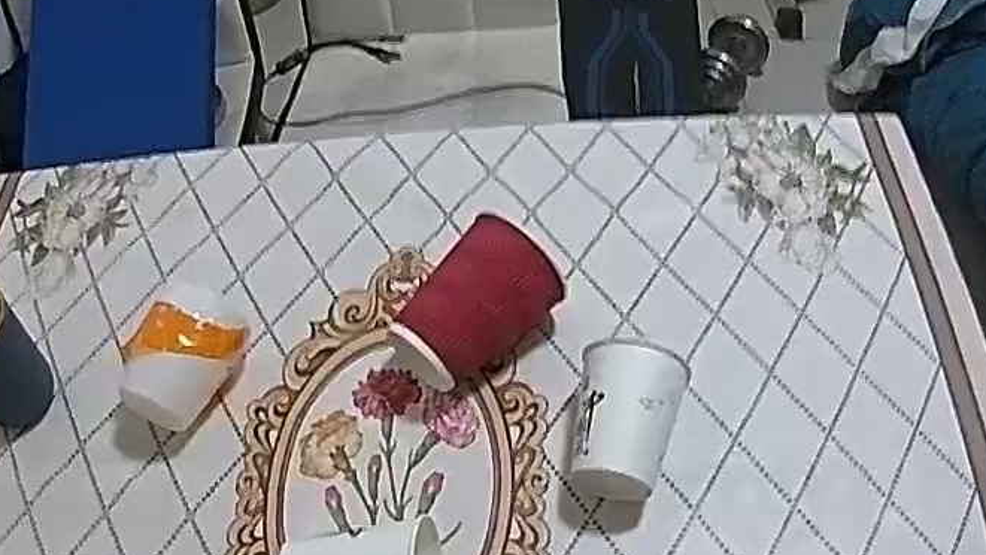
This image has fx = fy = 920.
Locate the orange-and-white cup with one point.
(182, 354)
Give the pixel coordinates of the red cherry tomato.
no red cherry tomato in view
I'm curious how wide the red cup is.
8.3 cm
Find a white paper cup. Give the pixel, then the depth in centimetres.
(630, 418), 58.2 cm
